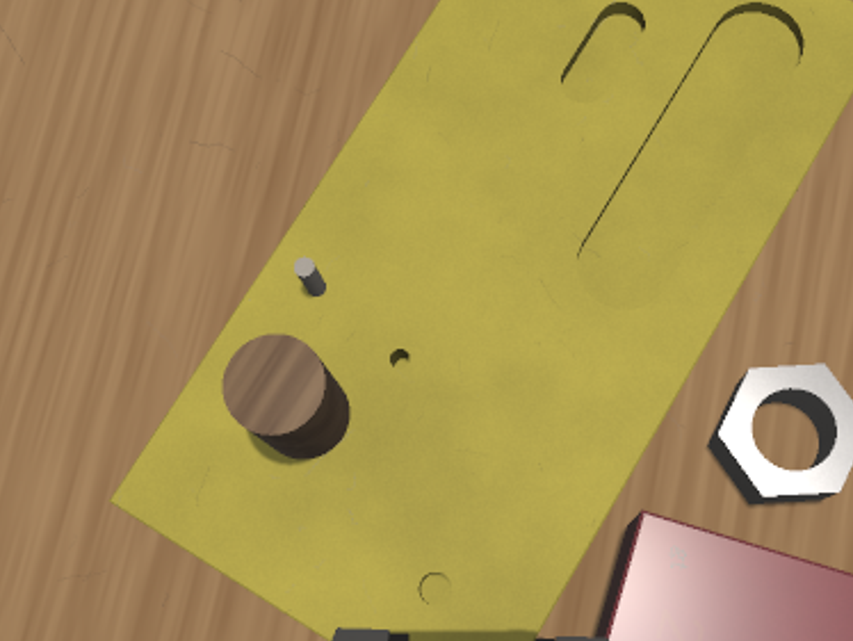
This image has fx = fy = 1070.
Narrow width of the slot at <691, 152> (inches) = 1.0
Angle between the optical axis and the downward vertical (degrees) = 17
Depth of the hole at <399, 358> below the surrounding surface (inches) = 0.4
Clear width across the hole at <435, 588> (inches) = 0.3
